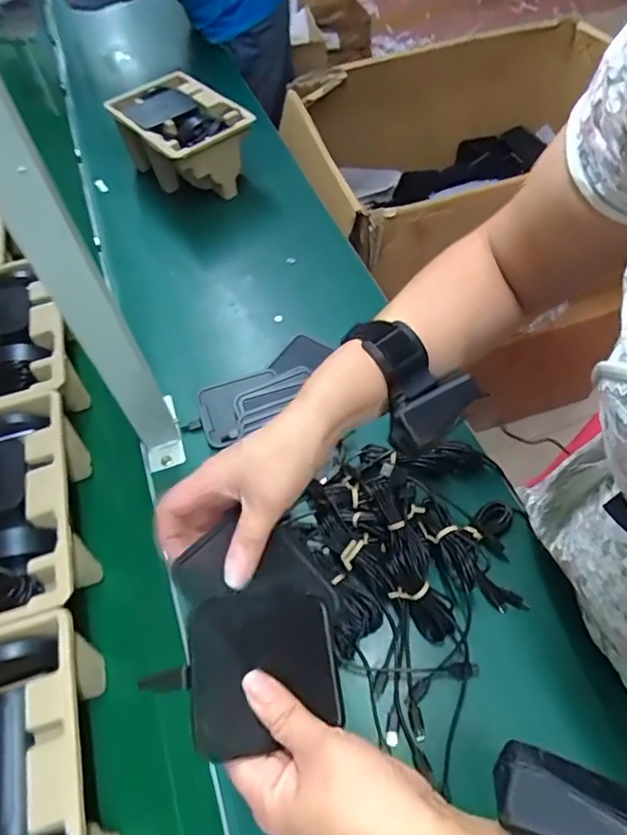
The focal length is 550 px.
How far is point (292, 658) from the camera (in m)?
0.310
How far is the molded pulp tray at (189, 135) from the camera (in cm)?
87.1
